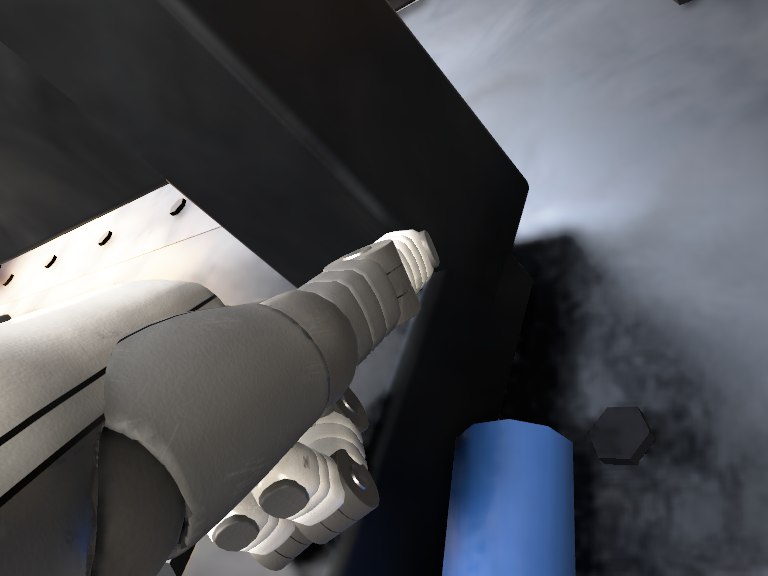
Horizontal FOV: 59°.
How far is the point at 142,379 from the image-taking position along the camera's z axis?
87mm

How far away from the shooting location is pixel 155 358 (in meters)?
0.090

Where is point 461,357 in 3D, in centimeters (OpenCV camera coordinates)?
(2.2, 2.0, 19.2)

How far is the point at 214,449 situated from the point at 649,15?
262 millimetres

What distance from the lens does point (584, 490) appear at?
169 mm

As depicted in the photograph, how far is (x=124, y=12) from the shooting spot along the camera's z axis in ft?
0.478

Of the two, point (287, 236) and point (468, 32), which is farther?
point (468, 32)

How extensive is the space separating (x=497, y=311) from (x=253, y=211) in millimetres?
79

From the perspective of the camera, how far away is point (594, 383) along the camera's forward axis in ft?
0.611

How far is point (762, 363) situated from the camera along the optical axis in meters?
0.159

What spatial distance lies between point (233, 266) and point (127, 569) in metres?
0.215

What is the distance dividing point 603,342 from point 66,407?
15.2cm

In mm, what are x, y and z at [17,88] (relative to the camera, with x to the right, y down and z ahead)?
(-98, -54, 182)

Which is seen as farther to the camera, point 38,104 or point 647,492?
point 38,104

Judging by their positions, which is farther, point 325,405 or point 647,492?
point 647,492

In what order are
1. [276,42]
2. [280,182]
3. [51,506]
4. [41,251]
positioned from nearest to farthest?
[51,506] → [276,42] → [280,182] → [41,251]

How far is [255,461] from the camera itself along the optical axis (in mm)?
95

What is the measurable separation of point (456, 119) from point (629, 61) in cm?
10.0

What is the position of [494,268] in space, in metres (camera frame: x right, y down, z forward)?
(0.034, -0.006, 0.210)

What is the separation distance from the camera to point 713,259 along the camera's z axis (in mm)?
185

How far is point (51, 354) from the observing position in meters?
0.082

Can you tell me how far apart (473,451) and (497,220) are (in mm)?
83

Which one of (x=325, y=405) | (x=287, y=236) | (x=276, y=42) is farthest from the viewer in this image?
(x=287, y=236)
